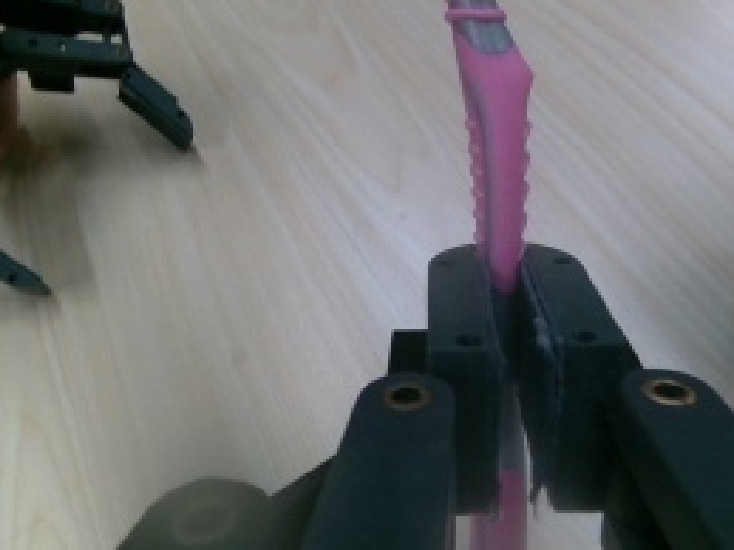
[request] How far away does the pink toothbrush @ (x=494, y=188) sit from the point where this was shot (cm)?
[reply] Roughly 9.4 cm
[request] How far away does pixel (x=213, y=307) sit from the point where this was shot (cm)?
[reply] Roughly 25.6 cm
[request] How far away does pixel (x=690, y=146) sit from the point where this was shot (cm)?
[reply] Roughly 24.0 cm
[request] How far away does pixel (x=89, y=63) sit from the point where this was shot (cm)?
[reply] Roughly 28.6 cm
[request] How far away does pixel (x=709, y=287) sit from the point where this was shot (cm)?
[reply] Roughly 20.6 cm
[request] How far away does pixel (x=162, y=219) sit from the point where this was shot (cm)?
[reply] Roughly 29.1 cm
